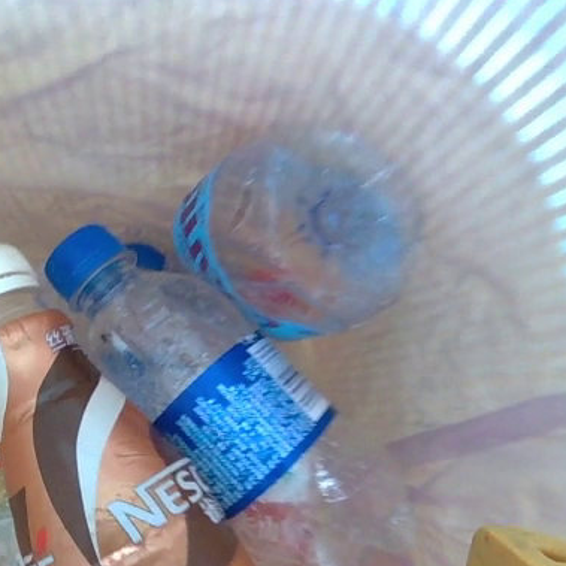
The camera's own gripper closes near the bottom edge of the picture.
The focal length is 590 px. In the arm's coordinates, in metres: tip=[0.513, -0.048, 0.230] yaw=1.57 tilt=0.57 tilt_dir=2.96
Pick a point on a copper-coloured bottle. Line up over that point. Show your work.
Copper-coloured bottle: pixel (133, 536)
Going straight down, the gripper lands at: (198, 494)
Error right in the picture ≈ -0.018 m
Error up in the picture ≈ -0.009 m
Picture right, in the arm's axes = (cos(yaw), sin(yaw)) = (cos(1.57), sin(1.57)) = (0.001, 1.000)
Picture up, in the arm's axes = (-sin(yaw), cos(yaw)) = (-1.000, 0.001)
Move = error right × picture right + error up × picture up = -0.018 × (0.001, 1.000) + (-0.009) × (-1.000, 0.001) = (0.009, -0.018) m
Target = tip + move = (0.513, -0.048) + (0.009, -0.018) = (0.522, -0.066) m
Length of the move = √(0.009² + (-0.018)²) = 0.02012 m
Lined up before moving (within 0.02 m)? 0.02012 ≥ 0.02, so no
